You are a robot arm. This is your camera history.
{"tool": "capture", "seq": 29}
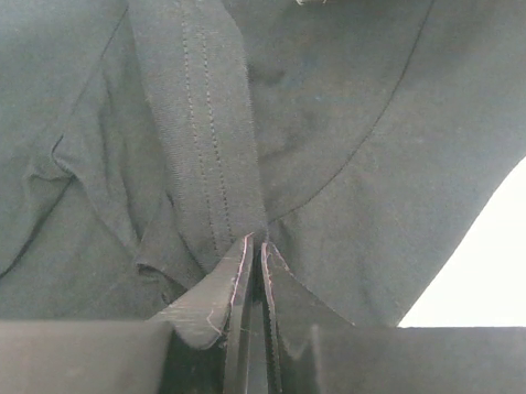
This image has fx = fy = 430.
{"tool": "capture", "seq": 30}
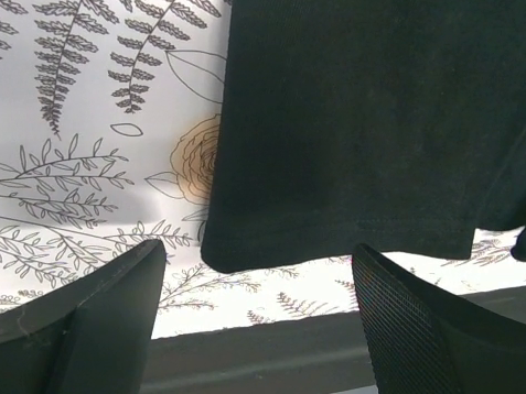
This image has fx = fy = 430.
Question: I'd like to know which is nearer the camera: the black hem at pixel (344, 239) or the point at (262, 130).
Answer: point at (262, 130)

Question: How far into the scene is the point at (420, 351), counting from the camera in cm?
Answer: 8.7

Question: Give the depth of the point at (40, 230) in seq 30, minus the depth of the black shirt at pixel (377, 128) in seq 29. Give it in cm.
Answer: -3.2

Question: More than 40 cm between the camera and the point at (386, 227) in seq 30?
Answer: No.

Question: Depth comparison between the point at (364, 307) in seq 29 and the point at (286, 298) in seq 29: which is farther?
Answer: point at (364, 307) in seq 29

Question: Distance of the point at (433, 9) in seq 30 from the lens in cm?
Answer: 12.5

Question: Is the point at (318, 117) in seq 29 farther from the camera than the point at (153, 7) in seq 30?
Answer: Yes.

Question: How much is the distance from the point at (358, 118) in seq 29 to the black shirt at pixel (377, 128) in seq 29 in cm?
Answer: 0.9

